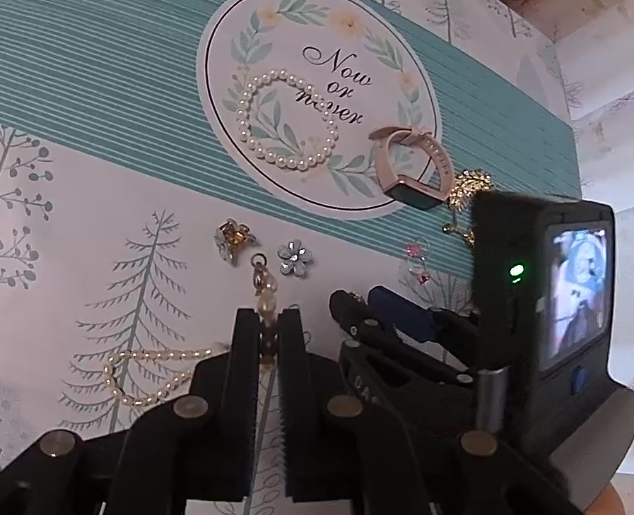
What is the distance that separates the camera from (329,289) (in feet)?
0.907

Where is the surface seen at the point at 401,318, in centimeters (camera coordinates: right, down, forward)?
(5.0, 3.7, 25.2)

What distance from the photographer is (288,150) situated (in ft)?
0.918

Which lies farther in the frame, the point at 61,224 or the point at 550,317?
the point at 61,224

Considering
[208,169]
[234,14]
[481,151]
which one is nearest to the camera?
[208,169]

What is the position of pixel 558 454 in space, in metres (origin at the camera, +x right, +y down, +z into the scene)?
(0.080, 0.066, 0.116)

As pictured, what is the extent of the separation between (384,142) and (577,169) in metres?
0.314

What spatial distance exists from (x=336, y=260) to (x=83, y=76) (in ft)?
0.661

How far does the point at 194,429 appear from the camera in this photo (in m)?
0.077

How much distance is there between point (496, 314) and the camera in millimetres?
139

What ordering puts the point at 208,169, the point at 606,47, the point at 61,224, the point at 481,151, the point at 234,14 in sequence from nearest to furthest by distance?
the point at 61,224 → the point at 208,169 → the point at 234,14 → the point at 481,151 → the point at 606,47

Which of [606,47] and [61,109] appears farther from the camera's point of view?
[606,47]

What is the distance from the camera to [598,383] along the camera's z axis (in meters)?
0.144

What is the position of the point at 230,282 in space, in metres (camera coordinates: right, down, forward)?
(-0.050, 0.015, 0.248)

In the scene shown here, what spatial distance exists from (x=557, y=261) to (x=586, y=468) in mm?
71

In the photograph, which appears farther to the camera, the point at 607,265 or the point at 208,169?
the point at 208,169

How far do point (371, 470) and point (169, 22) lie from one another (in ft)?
0.965

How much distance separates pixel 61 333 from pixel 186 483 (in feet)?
0.562

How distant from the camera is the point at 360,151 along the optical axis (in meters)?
0.306

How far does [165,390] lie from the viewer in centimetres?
22.2

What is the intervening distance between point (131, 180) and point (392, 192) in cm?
17.7

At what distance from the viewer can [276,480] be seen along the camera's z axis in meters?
0.240

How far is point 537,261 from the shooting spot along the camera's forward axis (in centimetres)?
12.5
